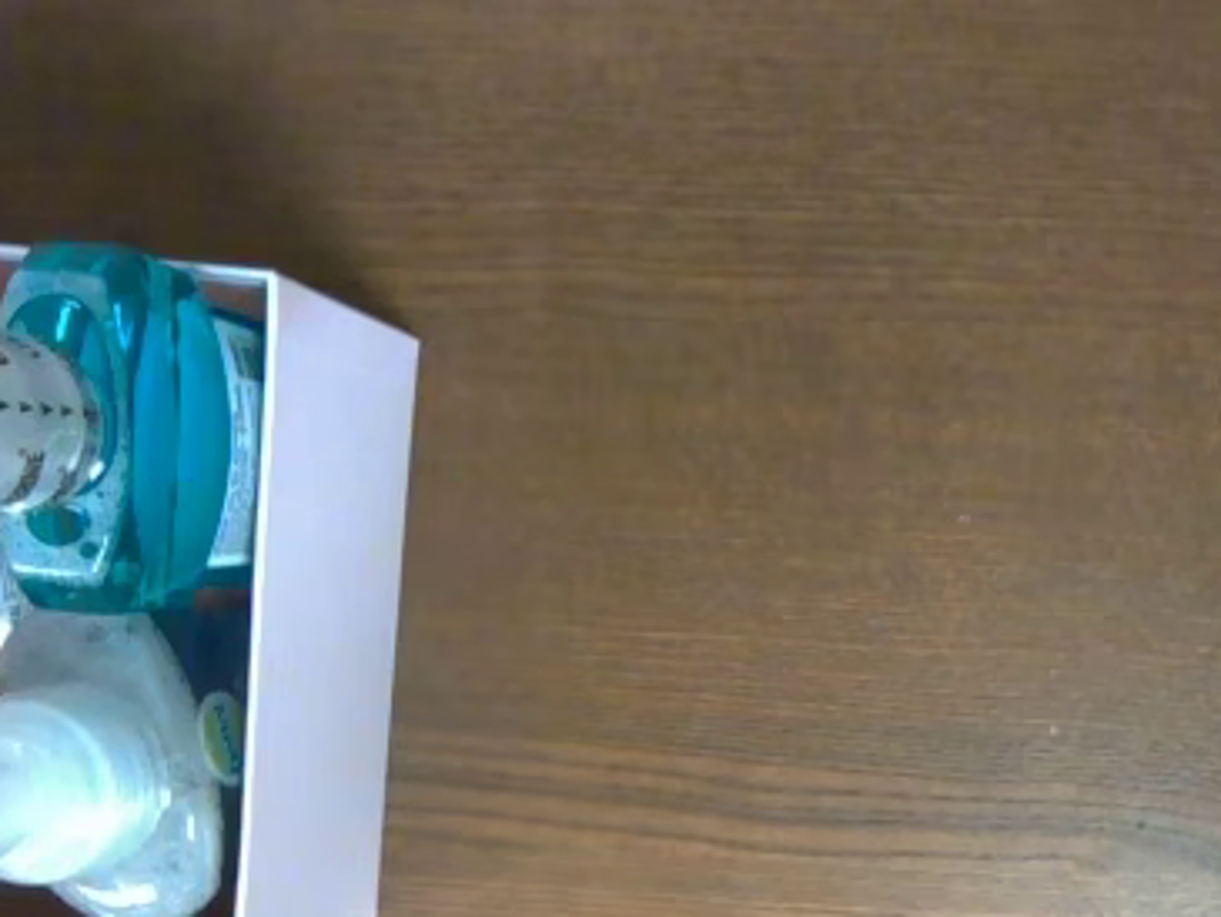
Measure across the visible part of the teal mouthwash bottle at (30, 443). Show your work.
Actual span ≈ 6.8 cm
Edges: (30, 256), (30, 594)
Span in the image = 594 - 256 = 338 px
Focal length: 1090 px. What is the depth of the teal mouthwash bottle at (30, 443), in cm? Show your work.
Distance from the camera = focal length × actual span / span in the image = 1090 × 6.8 / 338 = 21.9 cm
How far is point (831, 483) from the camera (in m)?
0.34
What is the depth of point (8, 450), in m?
0.19
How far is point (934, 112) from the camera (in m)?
0.34
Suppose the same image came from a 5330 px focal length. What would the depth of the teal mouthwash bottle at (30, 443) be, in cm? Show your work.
Distance from the camera = focal length × actual span / span in the image = 5330 × 6.8 / 338 = 107.2 cm
